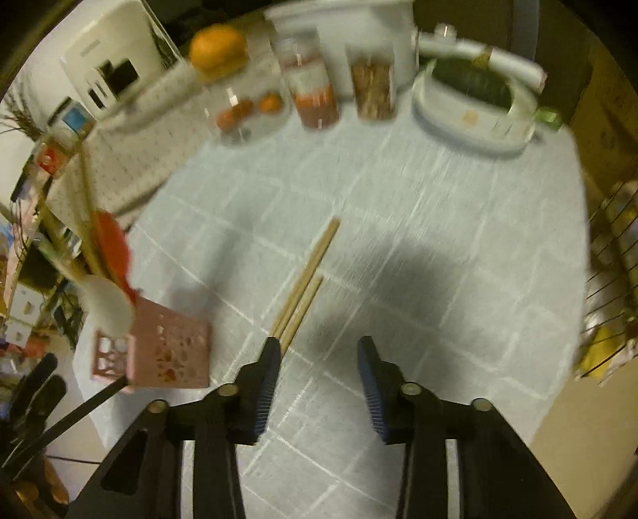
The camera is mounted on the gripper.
**distance camera the spot at [435, 180]
Roughly is fine. Write numbers in words.**
twenty-two centimetres

**Give an estimate of the distance between the holder at pixel [167, 351] and the spot at [367, 257]. Roughly is fine. Write numbers in words.**
nineteen centimetres

**Is it the holder at pixel [167, 351] or the spot at [436, 159] that's closer to the camera?**
the holder at pixel [167, 351]

**the depth at the spot at [231, 222]? Roughly is fine. Write numbers in words.**
twenty-seven centimetres

**So how far is the spot at [435, 180] from the spot at [231, 222]? Roughly is fine. Write numbers in words.**
twenty-three centimetres

**I want to know how far the spot at [349, 333] is from the spot at [495, 187]. Roughly is fine. Write numbers in words.**
twenty-two centimetres

